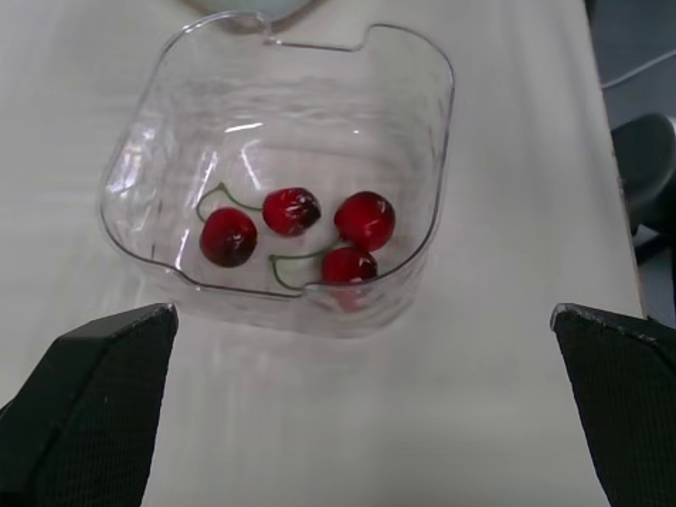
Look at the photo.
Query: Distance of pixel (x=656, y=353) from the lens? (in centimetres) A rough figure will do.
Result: Roughly 7 cm from the viewpoint.
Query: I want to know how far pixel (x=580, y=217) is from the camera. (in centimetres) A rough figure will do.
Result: 32 cm.
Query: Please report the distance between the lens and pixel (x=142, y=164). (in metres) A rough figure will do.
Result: 0.29 m from the camera.
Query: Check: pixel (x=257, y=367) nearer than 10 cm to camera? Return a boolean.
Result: false
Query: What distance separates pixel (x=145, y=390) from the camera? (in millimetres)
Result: That's 82 mm.
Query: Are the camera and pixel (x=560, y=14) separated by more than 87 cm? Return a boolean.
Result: false
